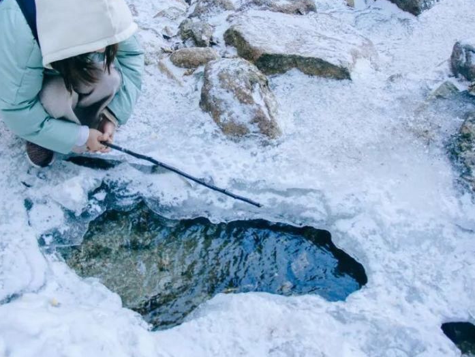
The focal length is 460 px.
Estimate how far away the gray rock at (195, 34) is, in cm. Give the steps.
Edge pixels: (178, 32), (213, 32)
Actual size ≈ 31.6 cm
Size in pixels = 213 - 178 = 35 px
Distance = focal length × actual size / size in pixels = 460 × 31.6 / 35 = 415.3 cm
